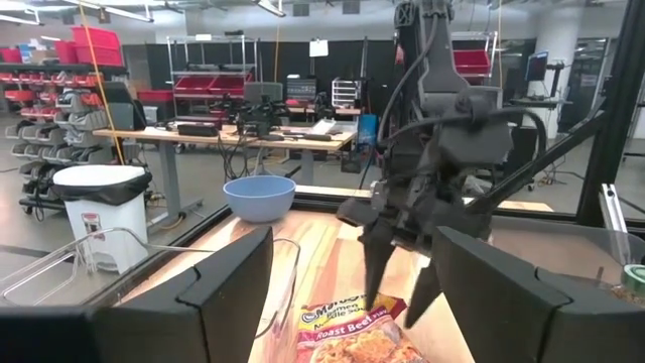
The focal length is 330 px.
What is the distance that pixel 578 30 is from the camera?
11.847 ft

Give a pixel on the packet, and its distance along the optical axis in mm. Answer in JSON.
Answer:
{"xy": [353, 333], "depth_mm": 316}

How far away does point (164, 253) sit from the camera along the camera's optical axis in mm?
520

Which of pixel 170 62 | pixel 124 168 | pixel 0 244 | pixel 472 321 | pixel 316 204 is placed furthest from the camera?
pixel 170 62

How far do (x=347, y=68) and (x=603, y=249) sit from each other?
4.068 meters

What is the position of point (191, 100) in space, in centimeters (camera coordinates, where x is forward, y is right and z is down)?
(416.9, -170.9, -107.6)

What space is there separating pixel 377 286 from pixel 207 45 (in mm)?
4801

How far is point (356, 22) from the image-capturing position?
413.8 cm

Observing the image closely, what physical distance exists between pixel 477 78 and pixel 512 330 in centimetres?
400.7

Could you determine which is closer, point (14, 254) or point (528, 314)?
point (528, 314)

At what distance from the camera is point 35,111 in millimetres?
2515

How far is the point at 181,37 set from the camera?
4417 millimetres

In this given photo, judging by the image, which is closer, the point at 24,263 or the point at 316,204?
the point at 316,204

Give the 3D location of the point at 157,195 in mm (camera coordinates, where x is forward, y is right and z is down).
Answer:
(2866, -1478, 96)

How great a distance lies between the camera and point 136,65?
4.477m

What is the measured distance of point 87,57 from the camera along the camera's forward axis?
7.494ft

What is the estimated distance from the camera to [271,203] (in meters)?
0.623

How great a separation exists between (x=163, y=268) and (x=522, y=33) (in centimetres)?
448.6
